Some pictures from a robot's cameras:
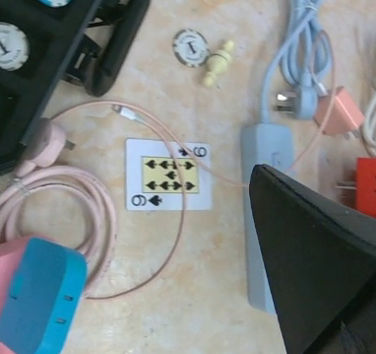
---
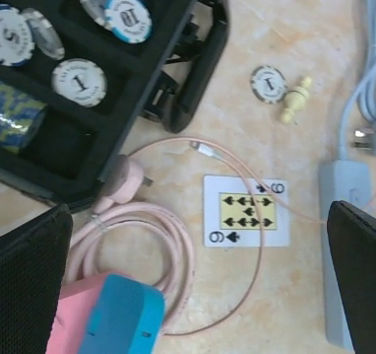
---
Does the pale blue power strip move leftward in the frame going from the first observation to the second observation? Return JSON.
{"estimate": "no"}

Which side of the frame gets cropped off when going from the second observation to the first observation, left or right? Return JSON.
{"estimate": "left"}

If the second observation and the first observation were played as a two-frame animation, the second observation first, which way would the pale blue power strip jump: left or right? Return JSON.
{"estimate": "left"}

